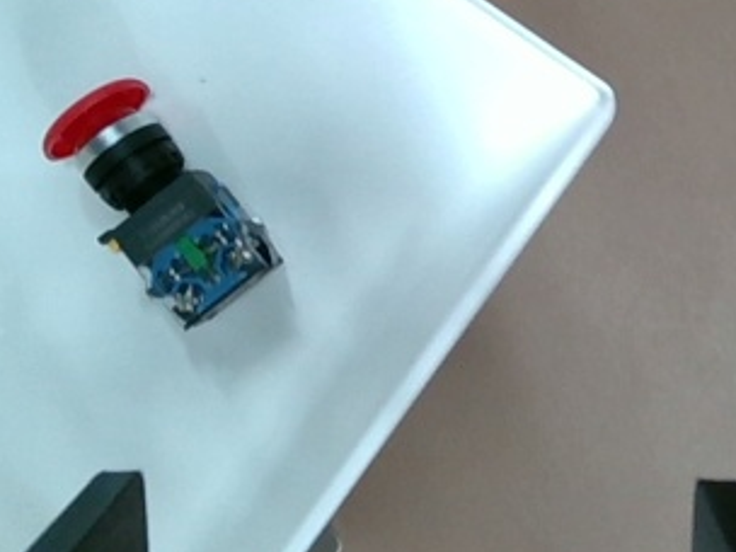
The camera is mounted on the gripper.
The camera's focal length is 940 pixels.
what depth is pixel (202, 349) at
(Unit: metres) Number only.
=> 0.338
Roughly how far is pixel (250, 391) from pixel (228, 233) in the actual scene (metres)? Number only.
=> 0.061
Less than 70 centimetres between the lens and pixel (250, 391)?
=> yes
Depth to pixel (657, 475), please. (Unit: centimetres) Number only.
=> 44.4
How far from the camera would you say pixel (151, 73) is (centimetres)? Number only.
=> 33.9
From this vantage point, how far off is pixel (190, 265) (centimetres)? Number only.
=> 30.7
